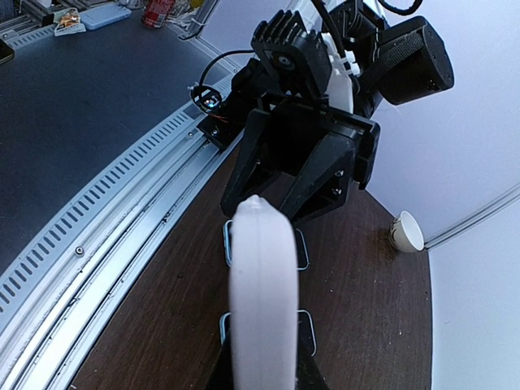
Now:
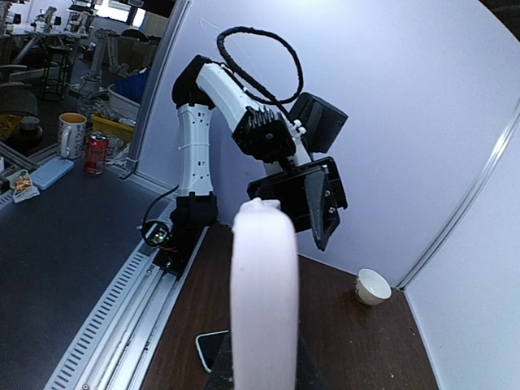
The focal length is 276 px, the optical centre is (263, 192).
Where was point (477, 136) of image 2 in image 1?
out of view
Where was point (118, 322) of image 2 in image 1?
[139, 182]
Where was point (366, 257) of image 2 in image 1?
[408, 202]
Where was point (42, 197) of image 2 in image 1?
[88, 36]
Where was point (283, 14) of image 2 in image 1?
out of view
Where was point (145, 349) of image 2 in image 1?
[163, 221]
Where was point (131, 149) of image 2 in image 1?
[199, 11]
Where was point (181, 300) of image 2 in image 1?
[218, 175]
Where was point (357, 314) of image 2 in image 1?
[386, 255]
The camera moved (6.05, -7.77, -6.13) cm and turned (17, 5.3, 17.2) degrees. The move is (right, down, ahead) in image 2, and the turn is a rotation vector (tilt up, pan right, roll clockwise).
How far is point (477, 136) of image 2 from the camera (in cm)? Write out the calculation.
Match in image 1: out of view, so can't triangulate
Estimated depth ≈ 66.1 cm
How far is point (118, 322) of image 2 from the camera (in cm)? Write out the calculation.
Match in image 1: (139, 182)
Lens distortion: too large to triangulate
Estimated depth ≈ 39.2 cm
